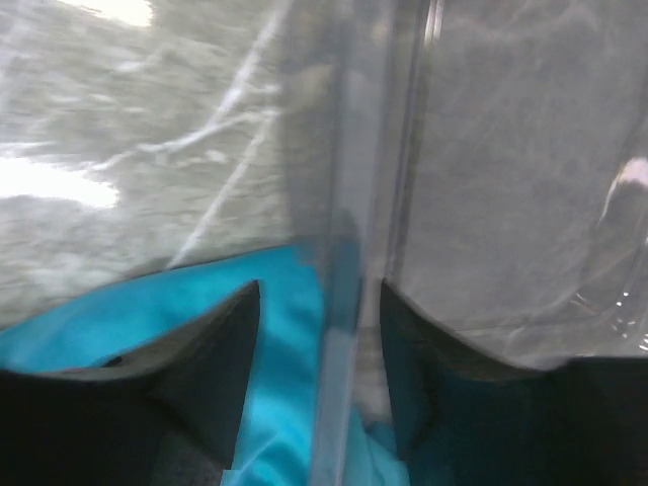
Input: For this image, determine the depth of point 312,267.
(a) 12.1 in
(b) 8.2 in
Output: (b) 8.2 in
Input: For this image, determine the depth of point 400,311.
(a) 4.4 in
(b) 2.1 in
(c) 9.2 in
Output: (a) 4.4 in
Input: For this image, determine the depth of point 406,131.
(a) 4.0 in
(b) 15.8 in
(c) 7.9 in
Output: (c) 7.9 in
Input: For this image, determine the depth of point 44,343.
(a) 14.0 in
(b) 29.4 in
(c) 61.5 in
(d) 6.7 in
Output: (d) 6.7 in
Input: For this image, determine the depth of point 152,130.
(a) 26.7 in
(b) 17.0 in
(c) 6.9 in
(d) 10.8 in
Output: (c) 6.9 in
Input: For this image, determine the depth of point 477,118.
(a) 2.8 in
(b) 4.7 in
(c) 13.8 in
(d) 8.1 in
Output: (d) 8.1 in
